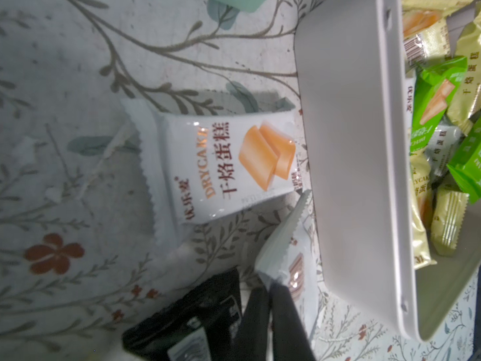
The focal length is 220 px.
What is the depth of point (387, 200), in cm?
10.5
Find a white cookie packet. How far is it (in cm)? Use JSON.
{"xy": [219, 163], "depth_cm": 9.3}
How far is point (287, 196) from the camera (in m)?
0.135
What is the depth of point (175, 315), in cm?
9.3
